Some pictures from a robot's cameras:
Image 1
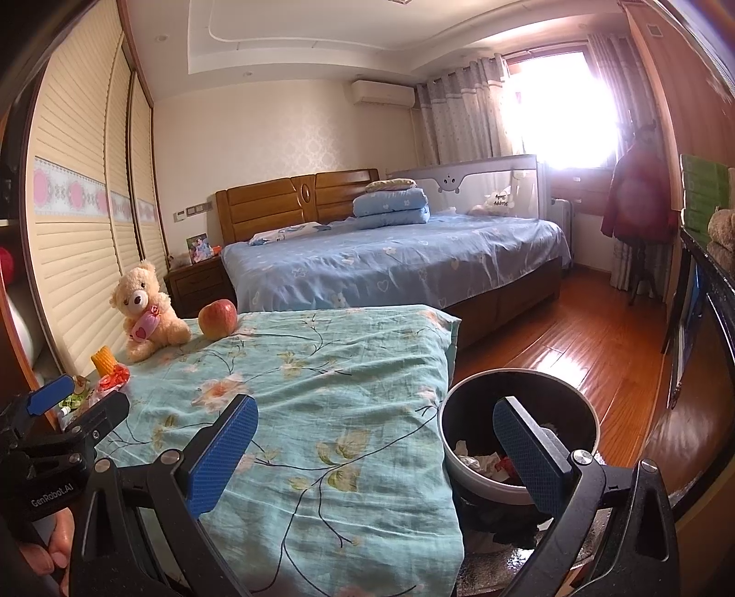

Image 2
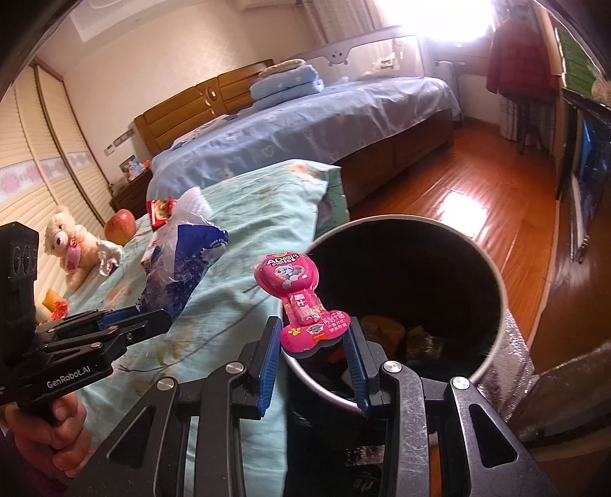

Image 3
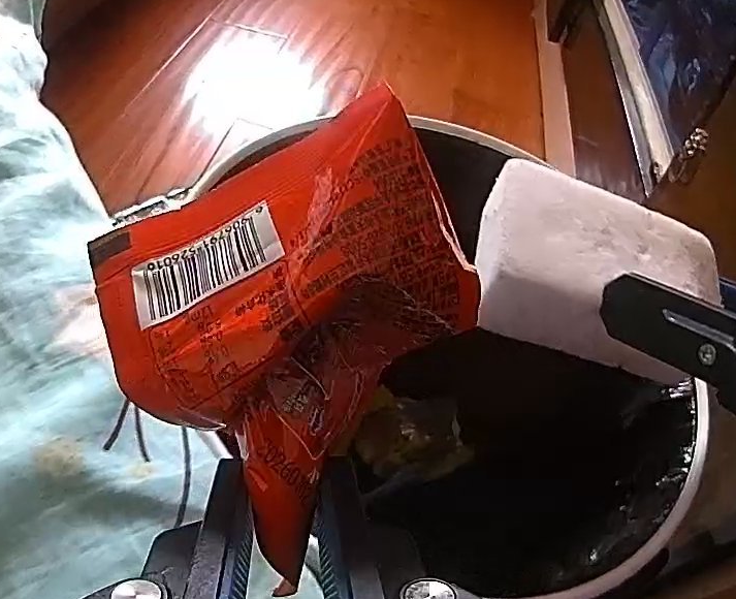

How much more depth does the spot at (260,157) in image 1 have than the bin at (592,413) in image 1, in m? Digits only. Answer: 2.05
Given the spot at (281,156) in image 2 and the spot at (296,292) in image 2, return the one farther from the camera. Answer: spot at (281,156) in image 2
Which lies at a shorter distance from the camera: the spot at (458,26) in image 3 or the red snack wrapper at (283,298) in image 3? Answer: red snack wrapper at (283,298) in image 3
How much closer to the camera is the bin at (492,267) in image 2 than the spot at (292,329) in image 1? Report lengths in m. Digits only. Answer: 0.38
